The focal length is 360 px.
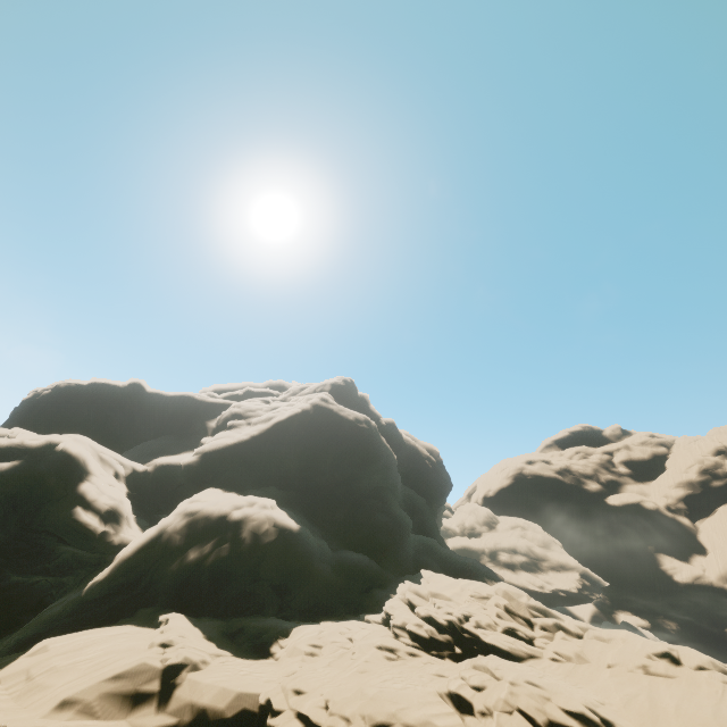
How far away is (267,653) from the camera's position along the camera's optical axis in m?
17.6

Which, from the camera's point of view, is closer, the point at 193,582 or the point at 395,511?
the point at 193,582

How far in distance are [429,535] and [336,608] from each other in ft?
106

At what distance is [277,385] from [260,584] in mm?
46991

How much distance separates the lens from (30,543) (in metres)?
21.6

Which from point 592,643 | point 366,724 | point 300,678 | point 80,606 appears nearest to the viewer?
point 366,724

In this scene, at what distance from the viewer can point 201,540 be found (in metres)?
22.8

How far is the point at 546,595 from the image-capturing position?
66188mm

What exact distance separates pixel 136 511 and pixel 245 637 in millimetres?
16712

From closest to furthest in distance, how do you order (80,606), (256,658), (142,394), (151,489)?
1. (256,658)
2. (80,606)
3. (151,489)
4. (142,394)

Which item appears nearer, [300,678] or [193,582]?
[300,678]

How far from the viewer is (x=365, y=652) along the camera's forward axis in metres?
15.8

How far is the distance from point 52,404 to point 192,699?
1796 inches

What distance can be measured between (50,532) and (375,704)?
72.2 ft

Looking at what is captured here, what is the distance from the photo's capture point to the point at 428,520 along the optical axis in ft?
180

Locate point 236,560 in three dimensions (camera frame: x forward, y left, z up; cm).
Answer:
(2166, 755, -1174)

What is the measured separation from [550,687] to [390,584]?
1987 centimetres

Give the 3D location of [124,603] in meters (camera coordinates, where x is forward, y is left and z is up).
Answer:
(19.91, 13.09, -13.16)

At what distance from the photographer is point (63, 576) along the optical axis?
2342cm

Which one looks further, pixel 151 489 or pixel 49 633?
pixel 151 489

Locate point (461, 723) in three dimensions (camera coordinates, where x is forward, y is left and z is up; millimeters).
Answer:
(11562, -3125, -11436)

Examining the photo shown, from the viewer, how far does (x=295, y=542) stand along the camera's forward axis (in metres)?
25.5

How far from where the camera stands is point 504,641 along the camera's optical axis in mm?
16156
